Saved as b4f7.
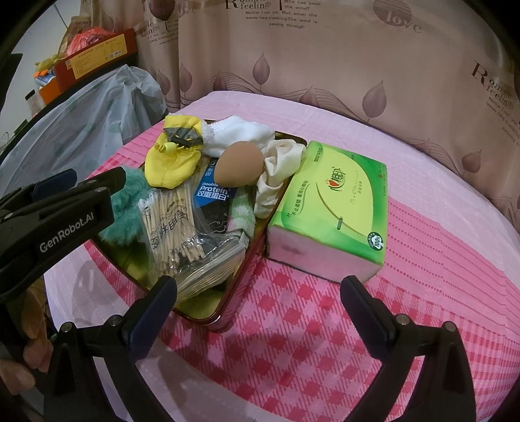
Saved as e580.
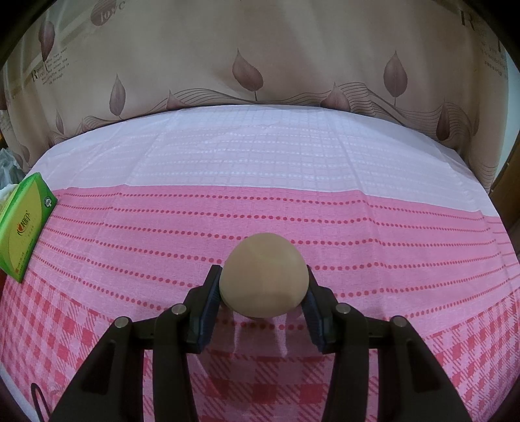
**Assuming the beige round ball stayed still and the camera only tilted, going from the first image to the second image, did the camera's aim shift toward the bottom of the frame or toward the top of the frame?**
Toward the top of the frame.

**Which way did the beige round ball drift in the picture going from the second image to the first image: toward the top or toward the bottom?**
Toward the top.

